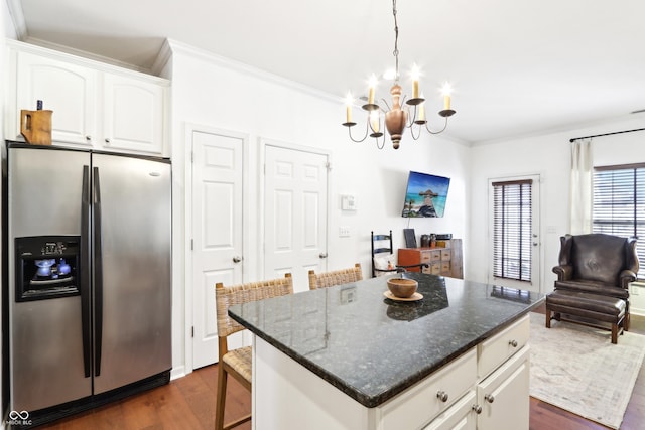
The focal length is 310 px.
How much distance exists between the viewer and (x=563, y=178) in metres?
4.93

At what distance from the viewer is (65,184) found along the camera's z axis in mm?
2023

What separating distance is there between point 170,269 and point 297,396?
1.75 meters

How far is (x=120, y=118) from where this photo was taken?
242 cm

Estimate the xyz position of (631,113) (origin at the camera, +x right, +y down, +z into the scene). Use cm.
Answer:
(423, -139, 427)

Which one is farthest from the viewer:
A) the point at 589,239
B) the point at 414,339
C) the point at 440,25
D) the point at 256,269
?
the point at 589,239

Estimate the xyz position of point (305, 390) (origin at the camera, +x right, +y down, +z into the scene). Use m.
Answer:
(-0.06, 0.59, 1.05)

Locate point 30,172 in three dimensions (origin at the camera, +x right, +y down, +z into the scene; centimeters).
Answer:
(-179, -26, 192)

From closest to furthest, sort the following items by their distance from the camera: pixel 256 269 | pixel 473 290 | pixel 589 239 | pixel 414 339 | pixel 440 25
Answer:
pixel 414 339
pixel 473 290
pixel 440 25
pixel 256 269
pixel 589 239

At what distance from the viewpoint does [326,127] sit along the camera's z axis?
369cm

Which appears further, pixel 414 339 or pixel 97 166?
pixel 97 166

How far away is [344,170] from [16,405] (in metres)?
3.37

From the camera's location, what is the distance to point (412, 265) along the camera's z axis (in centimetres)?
421

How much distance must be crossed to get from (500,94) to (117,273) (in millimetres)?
4243

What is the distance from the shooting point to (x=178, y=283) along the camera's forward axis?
2.63 m

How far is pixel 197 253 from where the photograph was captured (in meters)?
2.72

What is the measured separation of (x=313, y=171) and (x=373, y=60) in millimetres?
1275

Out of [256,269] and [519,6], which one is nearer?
[519,6]

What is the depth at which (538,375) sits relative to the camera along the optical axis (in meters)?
2.63

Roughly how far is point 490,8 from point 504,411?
2.45 m

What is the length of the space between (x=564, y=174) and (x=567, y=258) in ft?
4.85

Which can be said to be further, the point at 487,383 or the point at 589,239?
the point at 589,239

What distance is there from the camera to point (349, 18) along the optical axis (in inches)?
89.7
